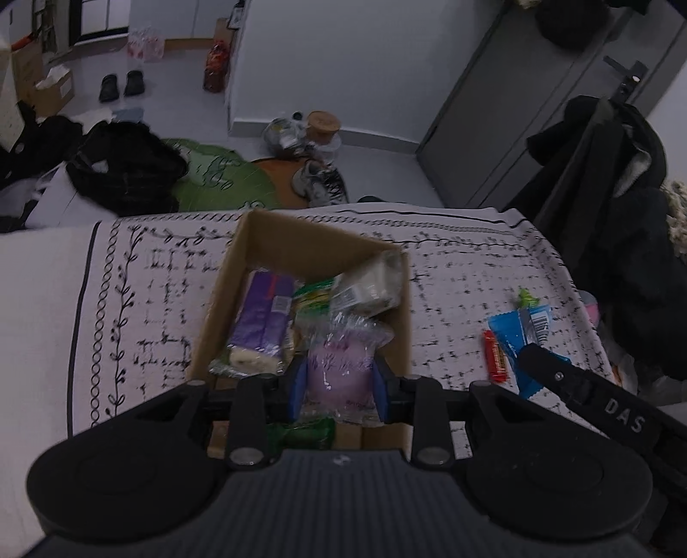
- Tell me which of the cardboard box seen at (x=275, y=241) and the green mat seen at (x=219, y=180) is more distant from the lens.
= green mat
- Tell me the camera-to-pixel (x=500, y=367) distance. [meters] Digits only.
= 0.351
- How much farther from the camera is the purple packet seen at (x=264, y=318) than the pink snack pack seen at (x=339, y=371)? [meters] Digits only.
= 0.129
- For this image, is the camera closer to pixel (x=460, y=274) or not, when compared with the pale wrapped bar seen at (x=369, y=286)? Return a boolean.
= false
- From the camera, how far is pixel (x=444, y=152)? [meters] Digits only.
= 1.327
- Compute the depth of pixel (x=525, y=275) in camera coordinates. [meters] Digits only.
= 0.473
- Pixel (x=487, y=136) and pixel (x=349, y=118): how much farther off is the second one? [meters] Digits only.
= 0.181
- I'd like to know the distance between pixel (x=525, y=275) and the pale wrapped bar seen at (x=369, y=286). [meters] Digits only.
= 0.358
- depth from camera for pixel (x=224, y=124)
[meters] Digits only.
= 1.178
